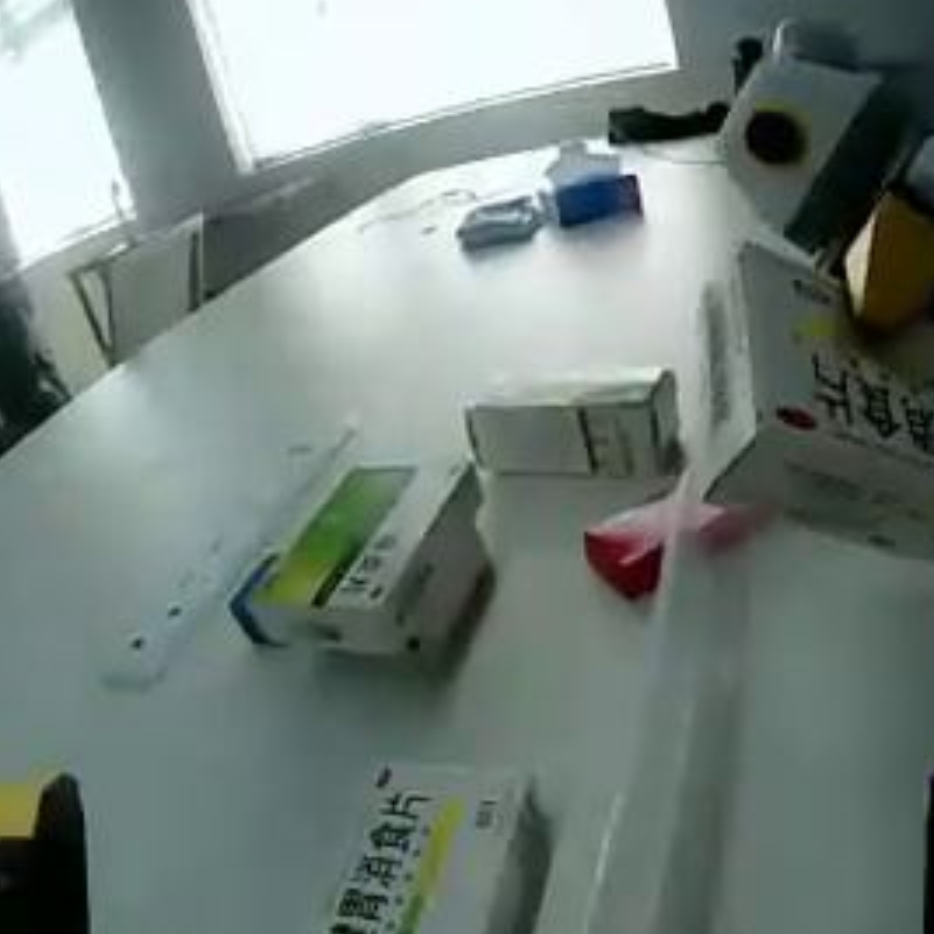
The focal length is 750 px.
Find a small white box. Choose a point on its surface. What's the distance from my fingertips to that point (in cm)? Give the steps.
Where the fingertips would meet: pixel (504, 733), depth: about 12.4 cm
Small white box: pixel (568, 421), depth: about 44.8 cm
Ahead = object depth - fingertip depth = 44.8 - 12.4 = 32.4 cm
Right of the fingertips: about 3.2 cm
Down from the fingertips: about -6.6 cm
Distance = sqrt(ahead^2 + right^2 + down^2) = sqrt(32.4^2 + 3.2^2 + (-6.6)^2) = 33.2 cm
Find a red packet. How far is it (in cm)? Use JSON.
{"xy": [641, 547], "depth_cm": 35.8}
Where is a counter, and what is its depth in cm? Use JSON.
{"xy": [117, 774], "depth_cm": 32.3}
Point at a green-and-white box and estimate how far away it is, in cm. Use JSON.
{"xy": [421, 918], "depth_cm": 20.5}
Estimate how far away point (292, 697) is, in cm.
35.3
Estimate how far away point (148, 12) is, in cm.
248.0
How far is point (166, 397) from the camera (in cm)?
85.4
